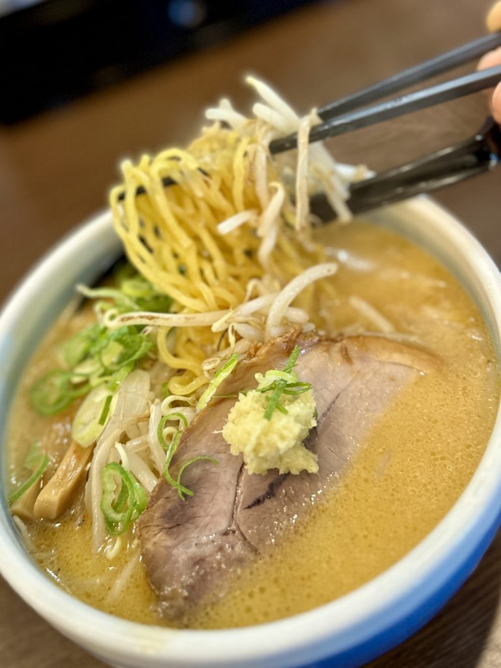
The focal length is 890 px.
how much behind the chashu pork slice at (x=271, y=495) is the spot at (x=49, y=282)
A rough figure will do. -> 9 centimeters
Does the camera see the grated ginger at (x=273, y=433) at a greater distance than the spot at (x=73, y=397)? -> No
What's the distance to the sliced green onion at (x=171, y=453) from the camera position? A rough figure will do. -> 29 centimeters
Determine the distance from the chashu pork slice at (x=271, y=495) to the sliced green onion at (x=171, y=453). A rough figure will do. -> 4 centimeters
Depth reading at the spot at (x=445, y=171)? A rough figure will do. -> 34 centimeters
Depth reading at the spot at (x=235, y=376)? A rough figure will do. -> 30 centimeters
